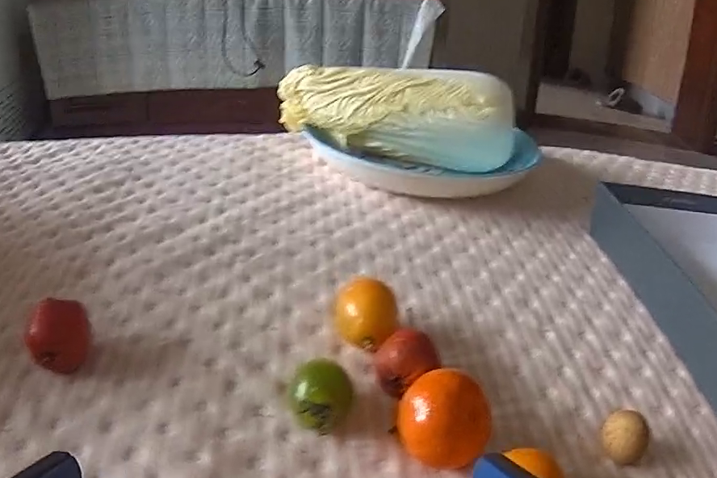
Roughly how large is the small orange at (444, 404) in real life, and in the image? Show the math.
Real size ≈ 3.9 cm
Endpoints: (444, 368), (444, 468)
Size in pixels = 468 − 368 = 100 px
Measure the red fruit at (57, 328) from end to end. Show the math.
Real size ≈ 3.4 cm
Endpoints: (53, 371), (61, 300)
Size in pixels = √((61 − 53)² + (371 − 300)²) = 71 px
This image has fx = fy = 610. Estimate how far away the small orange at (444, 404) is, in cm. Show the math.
Distance from the camera = focal length × real size ÷ size in pixels = 610 × 3.9 ÷ 100 = 23.8 cm
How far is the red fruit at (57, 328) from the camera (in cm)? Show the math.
Distance from the camera = focal length × real size ÷ size in pixels = 610 × 3.4 ÷ 71 = 29.2 cm
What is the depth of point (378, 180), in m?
0.43
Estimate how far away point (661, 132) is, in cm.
234.0
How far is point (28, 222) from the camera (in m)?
0.41
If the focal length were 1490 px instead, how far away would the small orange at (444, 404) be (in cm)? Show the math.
Distance from the camera = focal length × real size ÷ size in pixels = 1490 × 3.9 ÷ 100 = 58.1 cm
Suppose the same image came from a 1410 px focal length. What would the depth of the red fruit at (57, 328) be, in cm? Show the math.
Distance from the camera = focal length × real size ÷ size in pixels = 1410 × 3.4 ÷ 71 = 67.5 cm
